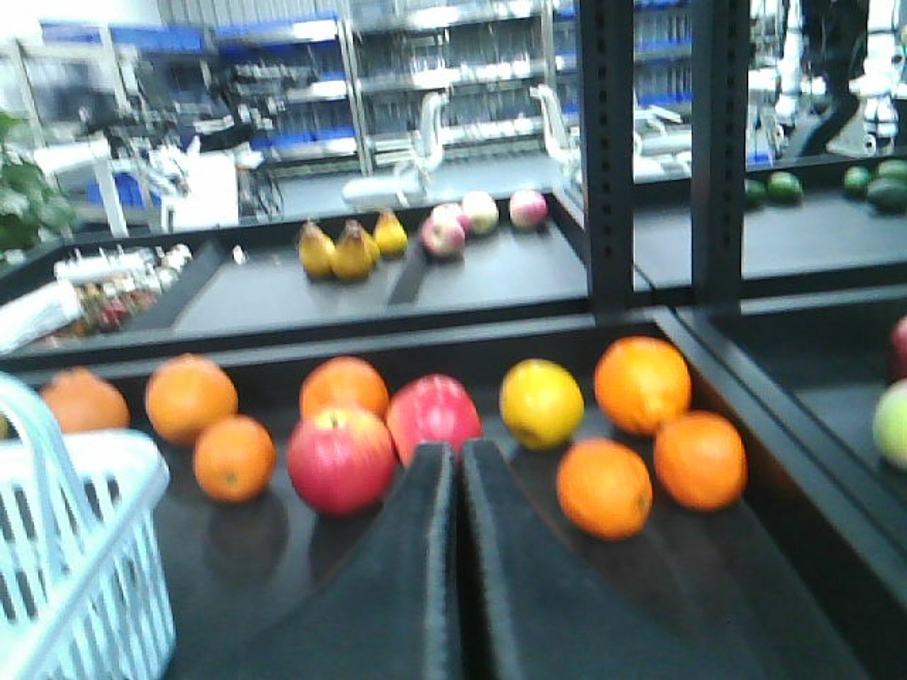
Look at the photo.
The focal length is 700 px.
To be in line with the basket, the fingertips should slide 18.9 cm to the left.
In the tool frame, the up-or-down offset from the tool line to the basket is 19.0 cm down.
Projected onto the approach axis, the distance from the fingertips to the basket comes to 19.2 cm.
